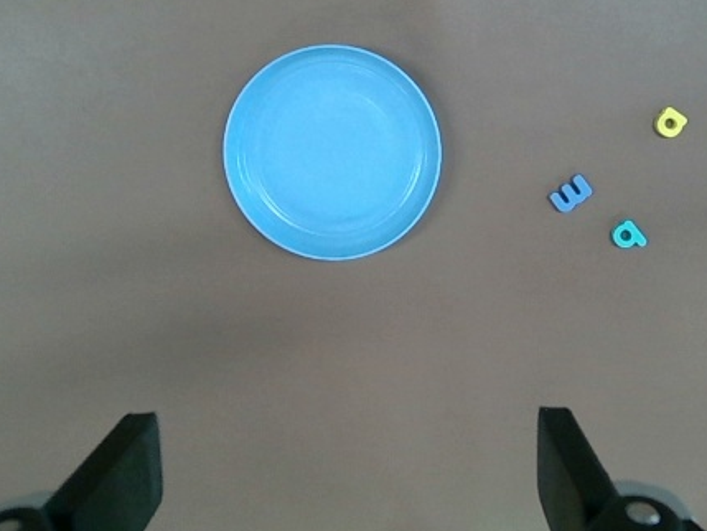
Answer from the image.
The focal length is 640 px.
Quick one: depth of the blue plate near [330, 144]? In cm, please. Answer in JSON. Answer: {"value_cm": 59.7}
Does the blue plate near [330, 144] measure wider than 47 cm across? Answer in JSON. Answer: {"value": false}
